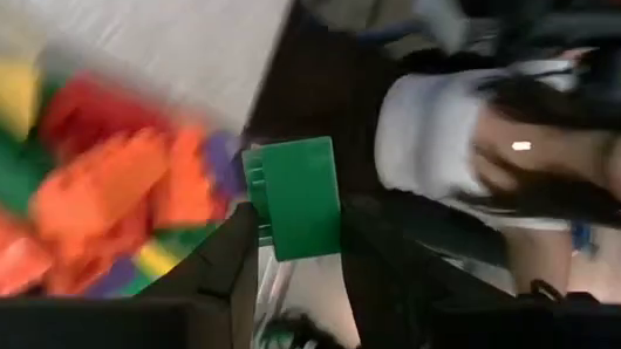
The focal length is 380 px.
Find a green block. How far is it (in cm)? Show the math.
Location: (291, 170)
Edge pixels: (286, 143), (302, 257)
Size in pixels = sqrt((302 - 286)**2 + (257 - 143)**2) = 115 px
Real size ~ 3.0 cm
Distance = focal length * real size / size in pixels = 380 * 3.0 / 115 = 9.9 cm
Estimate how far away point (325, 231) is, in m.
0.100
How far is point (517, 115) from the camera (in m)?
0.654
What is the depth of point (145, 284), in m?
0.273
